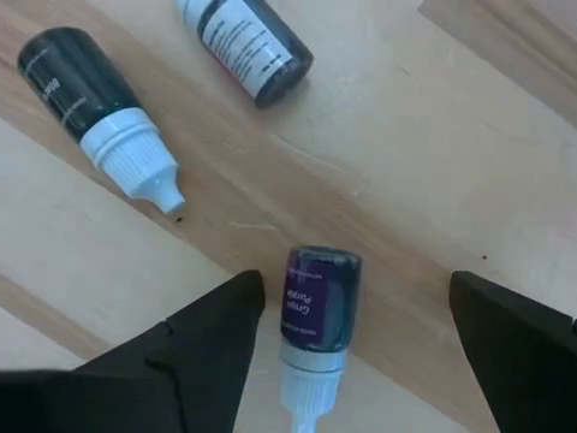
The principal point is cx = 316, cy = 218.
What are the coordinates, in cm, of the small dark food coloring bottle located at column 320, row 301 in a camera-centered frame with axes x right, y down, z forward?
0.1, 1.9, 9.0
